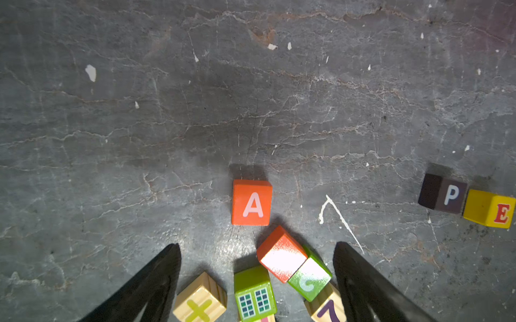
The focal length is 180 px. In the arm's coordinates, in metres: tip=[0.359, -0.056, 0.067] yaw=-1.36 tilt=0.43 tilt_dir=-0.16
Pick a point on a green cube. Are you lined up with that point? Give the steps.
Green cube: at (253, 287)
Going straight down, the gripper lands at: (248, 220)
Offset right in the image: about 0.003 m
Offset up in the image: about -0.049 m
Image right, in the arm's axes = (cos(yaw), sin(yaw)) = (cos(-1.36), sin(-1.36)) = (0.209, -0.978)
Image up, in the arm's axes = (-sin(yaw), cos(yaw)) = (0.978, 0.209)
Move = offset right * image right + offset up * image up = 0.003 * (0.209, -0.978) + (-0.049) * (0.978, 0.209) = (-0.047, -0.013) m
New position = tip + move = (0.359, -0.056) + (-0.047, -0.013) = (0.312, -0.069) m
Distance to move = sqrt((-0.047)^2 + (-0.013)^2) = 0.049 m
Lined up (within 0.02 m)? 0.049 >= 0.02, so no
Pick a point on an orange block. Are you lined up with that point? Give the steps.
Orange block: at (251, 191)
Going straight down, the gripper lands at: (248, 220)
Offset right in the image: about 0.002 m
Offset up in the image: about 0.021 m
Image right, in the arm's axes = (cos(yaw), sin(yaw)) = (cos(-1.36), sin(-1.36)) = (0.209, -0.978)
Image up, in the arm's axes = (-sin(yaw), cos(yaw)) = (0.978, 0.209)
Move = offset right * image right + offset up * image up = 0.002 * (0.209, -0.978) + 0.021 * (0.978, 0.209) = (0.021, 0.002) m
New position = tip + move = (0.359, -0.056) + (0.021, 0.002) = (0.380, -0.054) m
Distance to move = sqrt(0.021^2 + 0.002^2) = 0.021 m
Lined up (within 0.02 m)? 0.021 >= 0.02, so no
